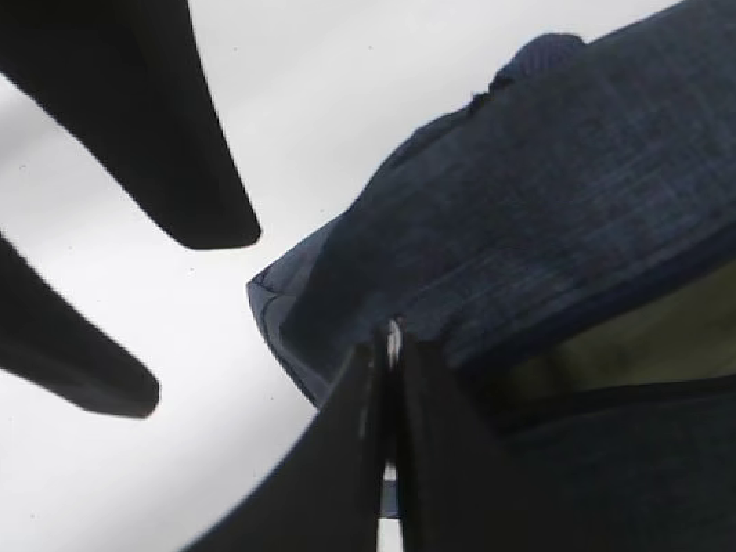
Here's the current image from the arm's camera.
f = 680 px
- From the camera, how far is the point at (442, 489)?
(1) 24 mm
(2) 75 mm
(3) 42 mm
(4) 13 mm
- 2
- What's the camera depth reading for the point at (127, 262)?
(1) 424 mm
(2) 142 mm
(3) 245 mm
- 1
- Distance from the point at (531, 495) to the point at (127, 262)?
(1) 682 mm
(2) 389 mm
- 2
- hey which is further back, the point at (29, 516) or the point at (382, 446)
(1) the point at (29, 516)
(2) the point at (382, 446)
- 1
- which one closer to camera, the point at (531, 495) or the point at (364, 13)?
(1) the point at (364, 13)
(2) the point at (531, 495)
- 2
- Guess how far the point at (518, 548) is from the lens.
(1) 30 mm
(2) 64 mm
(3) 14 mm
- 2
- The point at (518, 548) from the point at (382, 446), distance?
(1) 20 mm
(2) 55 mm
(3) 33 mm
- 3
